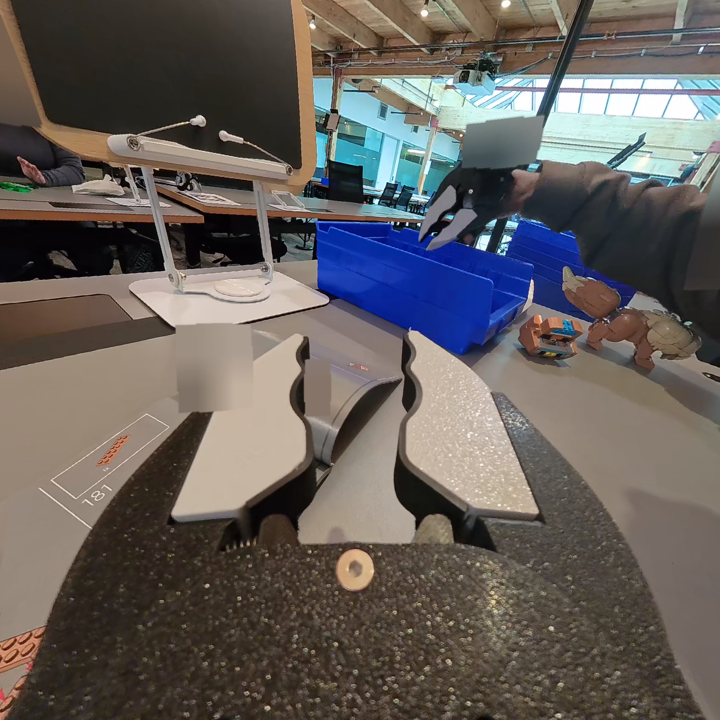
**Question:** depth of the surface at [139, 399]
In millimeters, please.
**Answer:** 232 mm

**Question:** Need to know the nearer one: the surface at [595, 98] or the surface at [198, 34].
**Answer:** The surface at [198, 34]

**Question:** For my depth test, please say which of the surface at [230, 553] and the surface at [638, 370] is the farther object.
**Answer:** The surface at [638, 370]

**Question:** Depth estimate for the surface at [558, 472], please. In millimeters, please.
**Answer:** 70 mm

